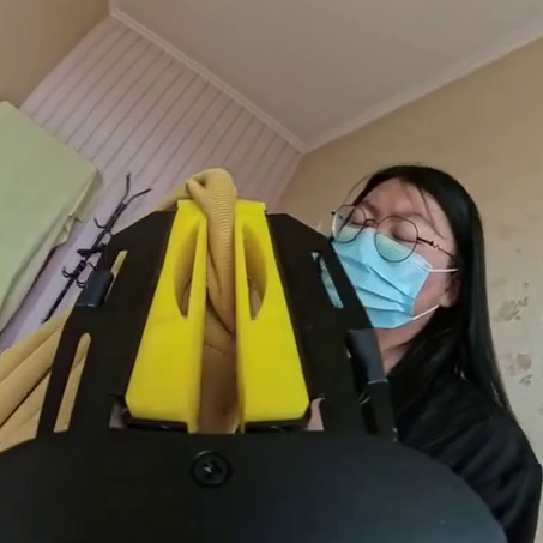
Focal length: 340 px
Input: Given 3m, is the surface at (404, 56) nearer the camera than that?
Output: yes
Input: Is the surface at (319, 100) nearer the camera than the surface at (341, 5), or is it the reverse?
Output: the surface at (341, 5)
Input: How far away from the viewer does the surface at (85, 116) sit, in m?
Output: 2.81m
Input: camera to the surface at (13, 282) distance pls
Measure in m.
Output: 2.26m
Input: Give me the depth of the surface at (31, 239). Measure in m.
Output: 2.31m
